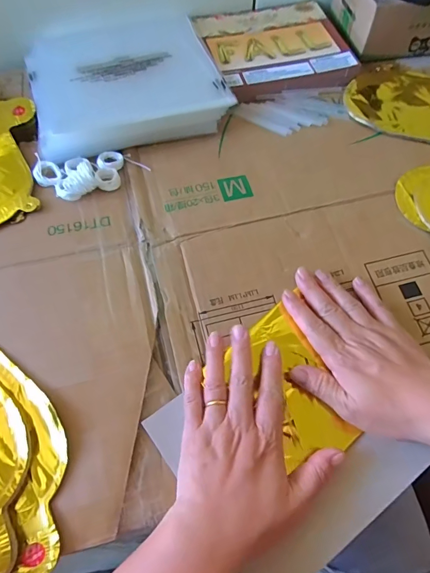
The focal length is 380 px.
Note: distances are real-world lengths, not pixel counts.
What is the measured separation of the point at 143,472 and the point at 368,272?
276 mm

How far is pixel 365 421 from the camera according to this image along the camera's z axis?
299mm

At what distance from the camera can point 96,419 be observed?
315 mm

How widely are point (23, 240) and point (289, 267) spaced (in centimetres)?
27.3

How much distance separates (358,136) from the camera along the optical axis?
46.4 cm

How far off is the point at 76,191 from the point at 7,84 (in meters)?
0.242

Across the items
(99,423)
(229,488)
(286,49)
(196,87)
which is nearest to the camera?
(229,488)

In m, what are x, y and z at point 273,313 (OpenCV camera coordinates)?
(0.054, 0.025, 0.359)

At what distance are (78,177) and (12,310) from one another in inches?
6.07

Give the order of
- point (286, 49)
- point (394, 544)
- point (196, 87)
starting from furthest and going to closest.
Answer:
point (286, 49) > point (196, 87) > point (394, 544)

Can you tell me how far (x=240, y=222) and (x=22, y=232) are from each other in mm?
228

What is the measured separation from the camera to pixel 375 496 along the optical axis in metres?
0.305

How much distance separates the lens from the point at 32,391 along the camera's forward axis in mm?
320

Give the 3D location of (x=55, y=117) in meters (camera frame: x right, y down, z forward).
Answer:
(-0.184, -0.195, 0.444)

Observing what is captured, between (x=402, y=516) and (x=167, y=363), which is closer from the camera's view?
(x=167, y=363)

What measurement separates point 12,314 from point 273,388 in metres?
0.247

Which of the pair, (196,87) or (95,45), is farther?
(95,45)

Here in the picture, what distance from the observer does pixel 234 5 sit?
576mm

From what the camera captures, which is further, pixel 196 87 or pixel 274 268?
pixel 196 87

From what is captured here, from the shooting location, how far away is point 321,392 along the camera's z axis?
0.317 metres

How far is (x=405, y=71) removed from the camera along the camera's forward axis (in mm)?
523

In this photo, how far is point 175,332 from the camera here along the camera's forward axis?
13.94 inches

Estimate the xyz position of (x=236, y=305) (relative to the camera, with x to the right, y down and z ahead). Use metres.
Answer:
(0.020, 0.018, 0.365)
